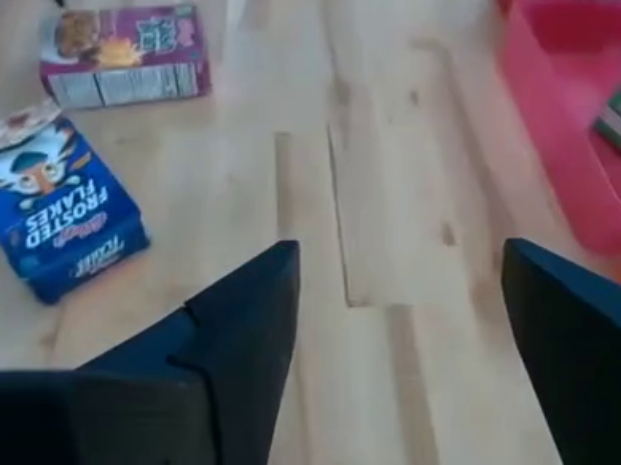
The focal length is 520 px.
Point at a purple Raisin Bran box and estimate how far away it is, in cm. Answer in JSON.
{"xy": [123, 54], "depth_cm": 39.5}
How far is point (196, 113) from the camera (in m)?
0.43
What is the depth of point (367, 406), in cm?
30.9
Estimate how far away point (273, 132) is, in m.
0.43
